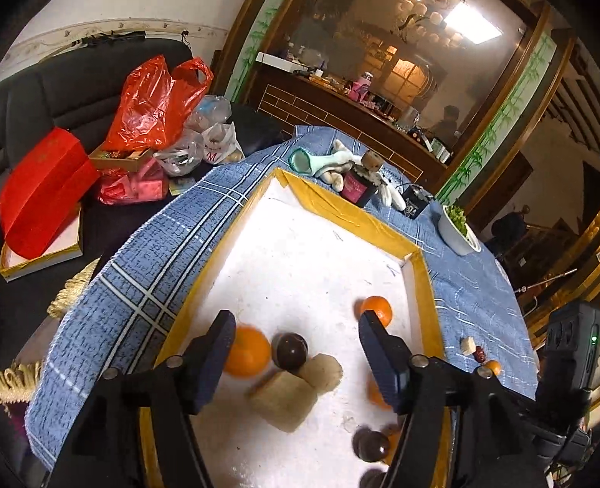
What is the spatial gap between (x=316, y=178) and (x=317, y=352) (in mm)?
285

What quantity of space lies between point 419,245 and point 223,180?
13.95 inches

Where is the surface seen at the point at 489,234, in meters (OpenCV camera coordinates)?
(3.903, -0.242, 3.709)

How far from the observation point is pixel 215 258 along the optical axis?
0.525 feet

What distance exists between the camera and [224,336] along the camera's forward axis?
0.092 metres

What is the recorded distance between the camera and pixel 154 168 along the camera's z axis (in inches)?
22.29

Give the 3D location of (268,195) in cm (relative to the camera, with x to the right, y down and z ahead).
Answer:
(-3.9, -6.0, 28.3)

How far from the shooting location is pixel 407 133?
1086mm

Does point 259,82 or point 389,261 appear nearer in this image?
point 389,261

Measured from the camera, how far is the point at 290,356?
150 millimetres

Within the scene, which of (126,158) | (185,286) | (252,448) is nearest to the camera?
(252,448)

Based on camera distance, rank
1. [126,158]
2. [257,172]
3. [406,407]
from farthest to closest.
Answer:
[126,158], [257,172], [406,407]

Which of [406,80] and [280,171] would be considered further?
[406,80]

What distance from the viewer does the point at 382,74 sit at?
3.341 ft

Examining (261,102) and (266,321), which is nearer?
(266,321)

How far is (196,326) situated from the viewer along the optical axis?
0.492 ft

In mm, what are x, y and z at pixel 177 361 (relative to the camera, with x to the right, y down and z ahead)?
(-44, 42, 69)

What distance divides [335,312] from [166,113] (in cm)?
68.2

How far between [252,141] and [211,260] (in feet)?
3.071

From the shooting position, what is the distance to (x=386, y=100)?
3.618 feet

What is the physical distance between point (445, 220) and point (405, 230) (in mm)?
154

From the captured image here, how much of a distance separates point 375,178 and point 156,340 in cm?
38.0

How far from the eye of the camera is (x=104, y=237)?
453mm
